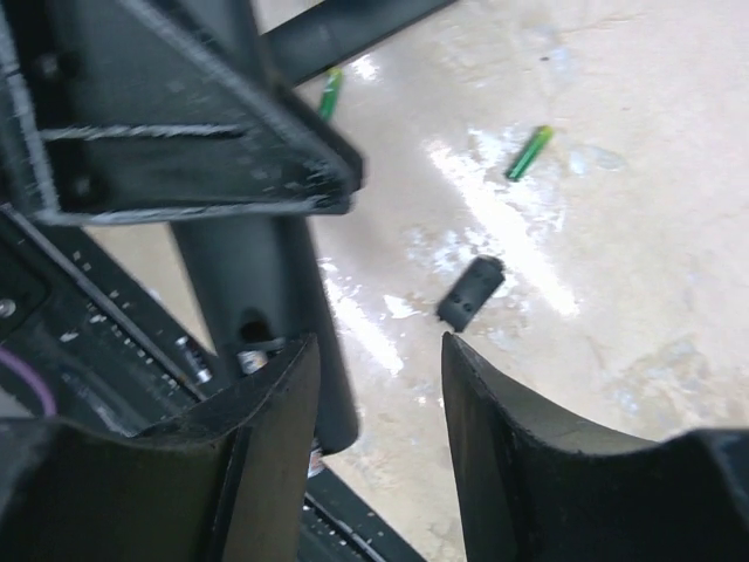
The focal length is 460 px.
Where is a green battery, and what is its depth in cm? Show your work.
Location: (542, 135)
Edges: (510, 179), (549, 126)
Span in pixels = √((549 - 510)² + (179 - 126)²) = 66 px
Actual span ≈ 4.5 cm
Depth = focal length · actual span / span in pixels = 460 · 4.5 / 66 = 31.4 cm
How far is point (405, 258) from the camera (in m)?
0.354
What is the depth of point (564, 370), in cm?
37.2
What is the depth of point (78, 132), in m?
0.117
